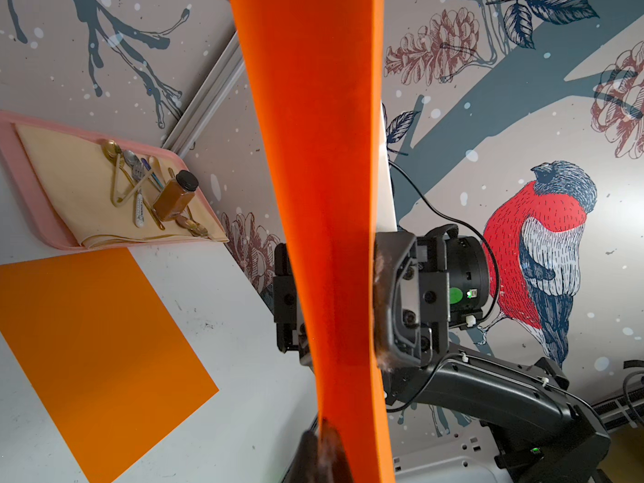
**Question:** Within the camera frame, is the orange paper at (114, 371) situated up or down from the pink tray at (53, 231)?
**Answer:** down

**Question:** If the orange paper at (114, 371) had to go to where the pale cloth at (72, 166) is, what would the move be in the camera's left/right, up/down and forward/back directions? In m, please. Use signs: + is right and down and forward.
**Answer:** -0.162, -0.306, 0.129

